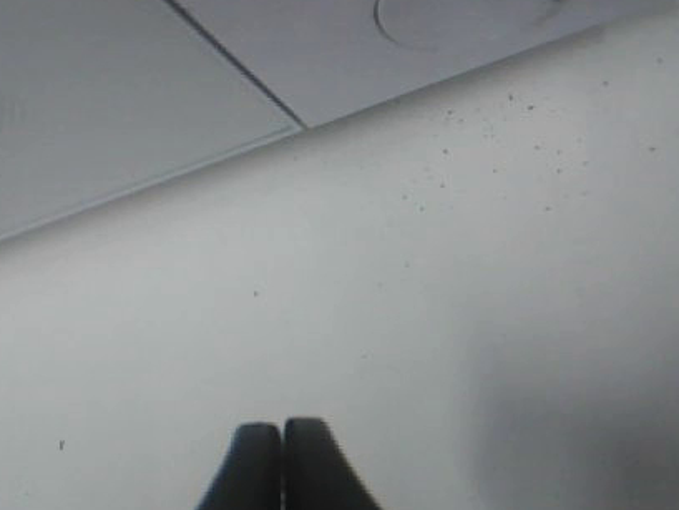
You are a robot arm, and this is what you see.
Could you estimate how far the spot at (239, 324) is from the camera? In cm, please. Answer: ~21.0 centimeters.
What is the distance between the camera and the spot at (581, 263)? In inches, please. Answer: ~7.3 inches.
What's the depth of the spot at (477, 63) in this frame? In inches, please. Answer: ~6.4 inches.
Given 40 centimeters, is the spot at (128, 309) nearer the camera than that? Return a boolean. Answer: True
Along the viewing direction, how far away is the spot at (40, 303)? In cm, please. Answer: ~23.3 centimeters.
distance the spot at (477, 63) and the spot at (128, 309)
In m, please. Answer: ~0.115 meters.
